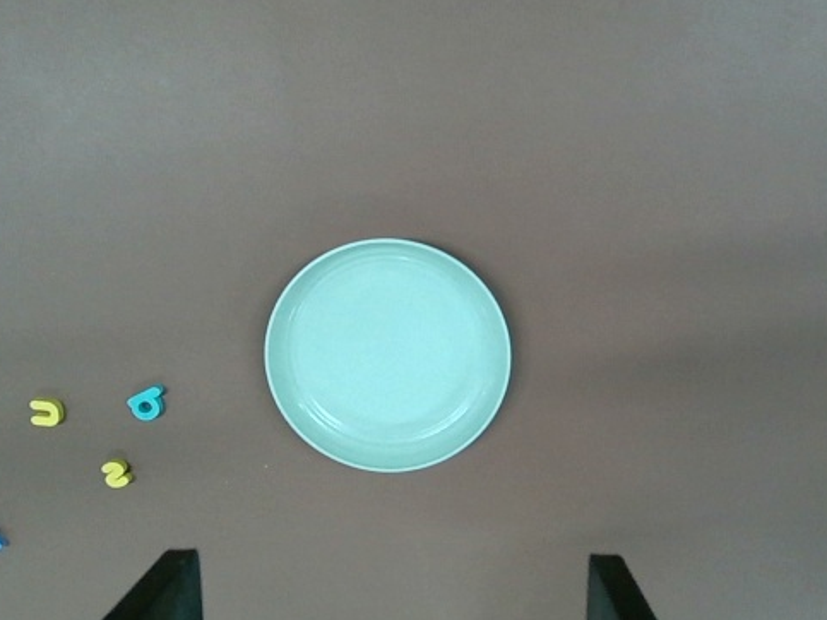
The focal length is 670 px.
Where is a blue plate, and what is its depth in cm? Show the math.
Location: (389, 351)
Edge pixels: (266, 356), (509, 356)
Span in the image = 509 - 266 = 243 px
Real span ≈ 19.7 cm
Distance from the camera = focal length × real span / span in the image = 670 × 19.7 / 243 = 54.3 cm
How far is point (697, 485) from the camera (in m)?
0.594
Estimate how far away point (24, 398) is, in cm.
57.1
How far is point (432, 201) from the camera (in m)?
0.525
